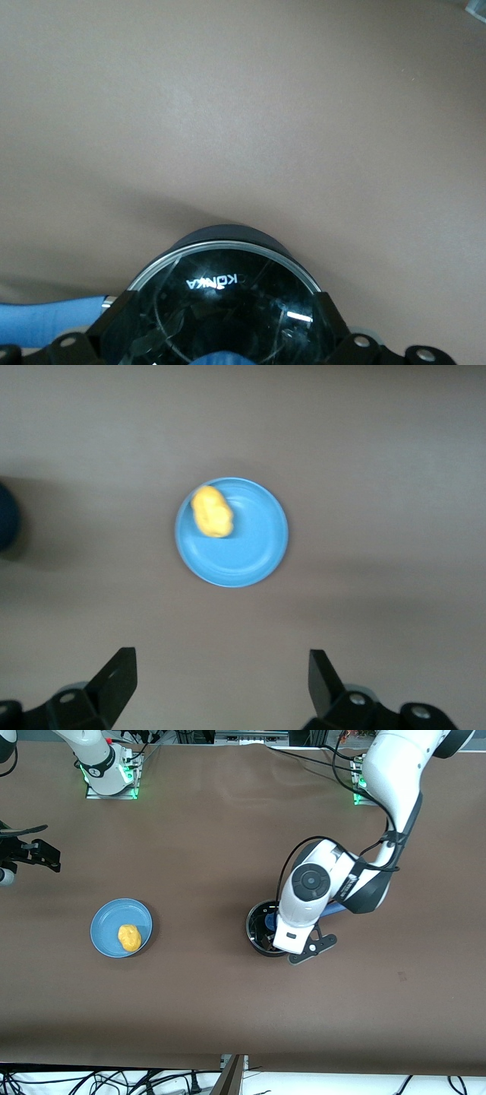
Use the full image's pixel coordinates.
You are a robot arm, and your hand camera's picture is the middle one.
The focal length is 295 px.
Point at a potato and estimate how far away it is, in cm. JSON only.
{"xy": [211, 512], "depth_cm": 49.0}
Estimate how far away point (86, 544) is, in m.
0.57
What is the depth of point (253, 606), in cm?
56.5
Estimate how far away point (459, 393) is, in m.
0.49
